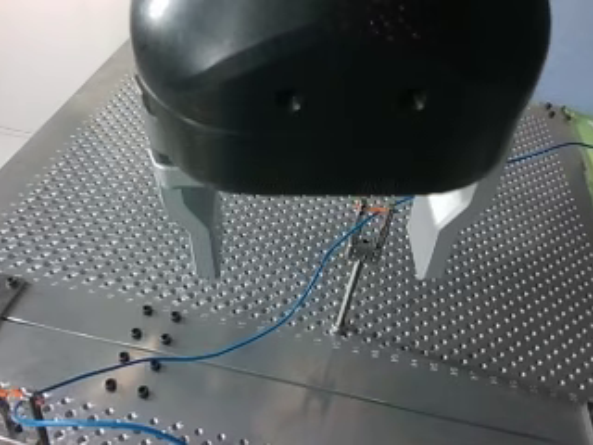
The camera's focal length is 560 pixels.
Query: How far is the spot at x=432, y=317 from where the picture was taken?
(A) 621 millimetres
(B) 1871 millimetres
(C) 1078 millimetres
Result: A
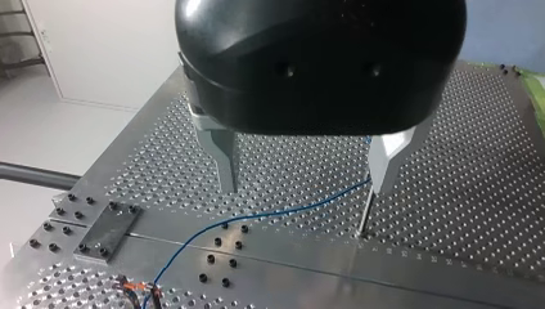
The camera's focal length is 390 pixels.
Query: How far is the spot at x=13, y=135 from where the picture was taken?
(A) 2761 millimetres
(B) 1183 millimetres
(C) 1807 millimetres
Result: C
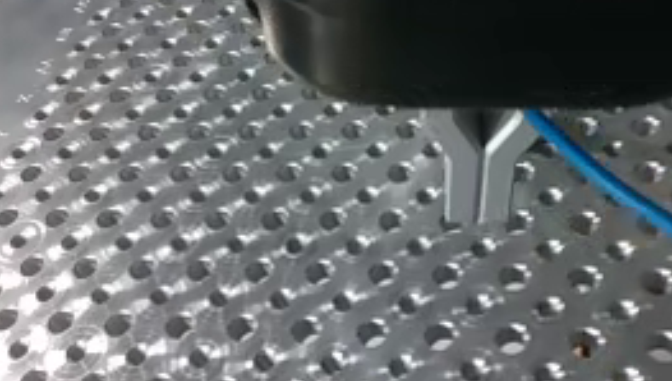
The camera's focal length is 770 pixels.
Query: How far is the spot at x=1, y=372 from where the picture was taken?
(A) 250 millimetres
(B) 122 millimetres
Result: A
